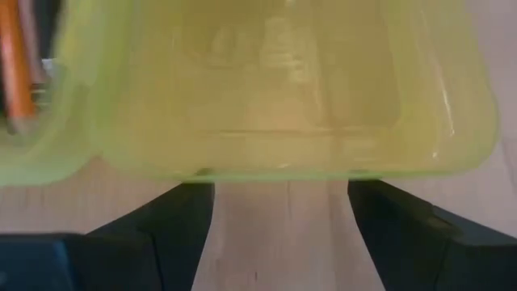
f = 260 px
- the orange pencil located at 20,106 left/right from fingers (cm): left: 10.8
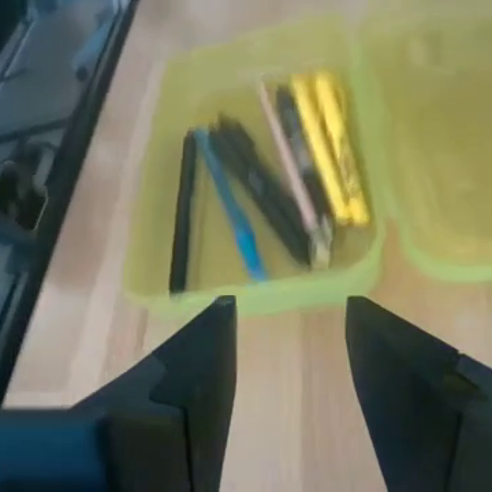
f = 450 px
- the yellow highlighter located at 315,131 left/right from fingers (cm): right: 2.6
